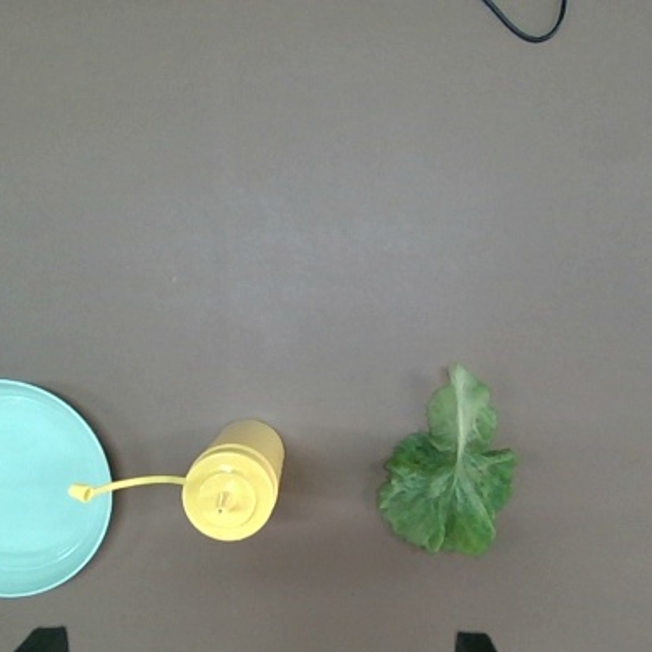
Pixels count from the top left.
Passing an item from the spot of the yellow squeeze bottle at [232, 483] to the spot of the green lettuce leaf, which image direction does it move: left or right? -> right
An arrow in the image starts at the green lettuce leaf and ends at the yellow squeeze bottle at [232, 483]. Ignoring vertical movement, which way does it point, left or right? -> left
